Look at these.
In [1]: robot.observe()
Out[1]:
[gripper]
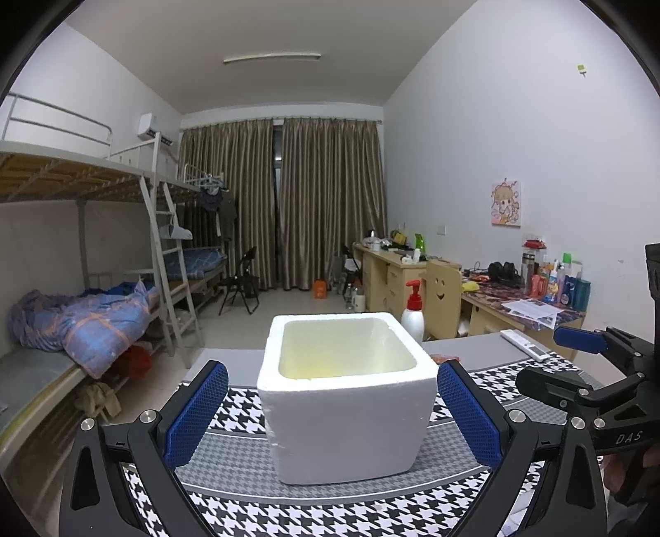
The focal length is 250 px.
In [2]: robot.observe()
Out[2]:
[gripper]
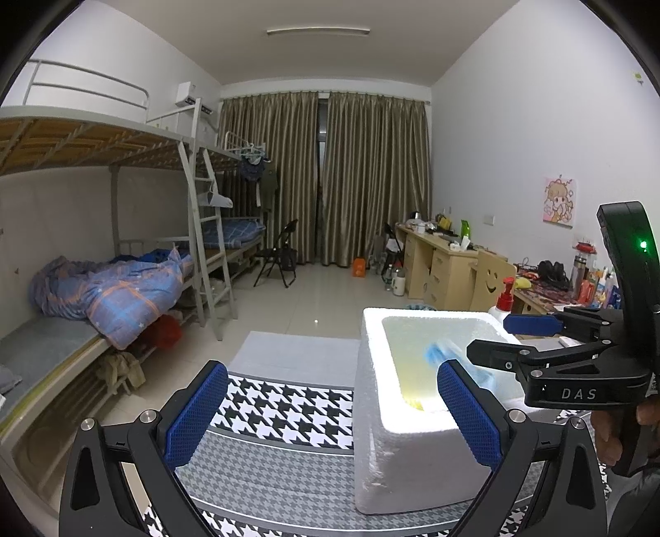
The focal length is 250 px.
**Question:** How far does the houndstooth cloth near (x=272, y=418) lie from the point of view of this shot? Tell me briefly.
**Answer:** It's roughly 0.3 m from the lens.

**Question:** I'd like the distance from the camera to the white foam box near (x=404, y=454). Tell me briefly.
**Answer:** That's 0.1 m.

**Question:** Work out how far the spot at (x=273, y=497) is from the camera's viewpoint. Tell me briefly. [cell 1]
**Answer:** Depth: 0.2 m.

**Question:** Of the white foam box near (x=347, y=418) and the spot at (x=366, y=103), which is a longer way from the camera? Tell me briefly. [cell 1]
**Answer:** The spot at (x=366, y=103) is the farther one.

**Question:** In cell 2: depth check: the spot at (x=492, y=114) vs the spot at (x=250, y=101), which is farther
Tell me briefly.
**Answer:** the spot at (x=250, y=101)

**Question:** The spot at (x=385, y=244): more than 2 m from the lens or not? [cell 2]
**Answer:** yes

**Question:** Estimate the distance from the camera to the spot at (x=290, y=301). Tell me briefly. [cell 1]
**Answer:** It's roughly 2.9 m from the lens.

